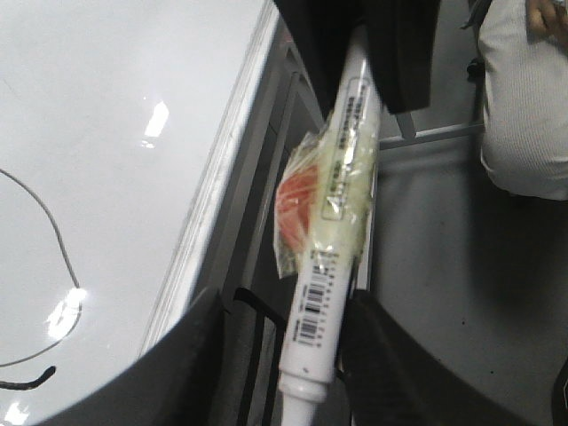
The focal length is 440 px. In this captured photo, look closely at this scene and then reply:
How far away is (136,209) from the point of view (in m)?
0.275

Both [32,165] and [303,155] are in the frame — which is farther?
[32,165]

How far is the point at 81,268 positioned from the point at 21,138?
0.085 metres

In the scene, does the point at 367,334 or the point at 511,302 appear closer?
the point at 367,334

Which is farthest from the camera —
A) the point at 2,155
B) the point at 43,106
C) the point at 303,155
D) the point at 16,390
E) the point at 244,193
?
the point at 244,193

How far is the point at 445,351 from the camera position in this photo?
1.052m

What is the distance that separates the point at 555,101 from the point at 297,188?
70.1cm

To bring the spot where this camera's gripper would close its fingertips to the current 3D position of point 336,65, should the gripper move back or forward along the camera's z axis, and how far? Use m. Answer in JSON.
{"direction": "forward", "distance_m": 0.024}

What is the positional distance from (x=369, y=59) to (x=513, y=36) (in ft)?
2.484

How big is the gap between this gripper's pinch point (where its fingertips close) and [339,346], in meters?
0.016

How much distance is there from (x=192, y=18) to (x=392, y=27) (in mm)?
286

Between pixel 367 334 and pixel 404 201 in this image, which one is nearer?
pixel 367 334

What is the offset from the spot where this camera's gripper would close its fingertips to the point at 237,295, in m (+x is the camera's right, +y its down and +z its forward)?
(-0.038, 0.049, 0.241)

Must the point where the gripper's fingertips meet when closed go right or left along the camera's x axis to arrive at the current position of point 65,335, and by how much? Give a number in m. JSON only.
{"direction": "left", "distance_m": 0.112}

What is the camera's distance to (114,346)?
236 mm

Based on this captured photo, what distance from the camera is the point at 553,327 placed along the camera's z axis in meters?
0.998

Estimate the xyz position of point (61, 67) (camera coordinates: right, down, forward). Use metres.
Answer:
(-0.146, -0.084, 0.289)

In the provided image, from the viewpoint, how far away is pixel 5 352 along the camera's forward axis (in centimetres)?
21.1

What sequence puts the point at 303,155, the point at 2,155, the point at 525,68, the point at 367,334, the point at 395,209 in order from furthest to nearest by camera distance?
the point at 395,209 → the point at 525,68 → the point at 2,155 → the point at 303,155 → the point at 367,334

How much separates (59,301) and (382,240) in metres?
1.155

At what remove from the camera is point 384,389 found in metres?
0.080

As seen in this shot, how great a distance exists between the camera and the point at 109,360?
0.759 ft

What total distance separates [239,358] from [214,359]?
268 mm

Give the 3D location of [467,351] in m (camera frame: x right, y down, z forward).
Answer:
(0.428, 0.364, 1.033)

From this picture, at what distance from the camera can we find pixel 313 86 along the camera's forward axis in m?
0.145

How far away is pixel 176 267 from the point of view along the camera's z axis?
270mm

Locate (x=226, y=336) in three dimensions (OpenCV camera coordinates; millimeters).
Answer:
(-45, 109, 339)
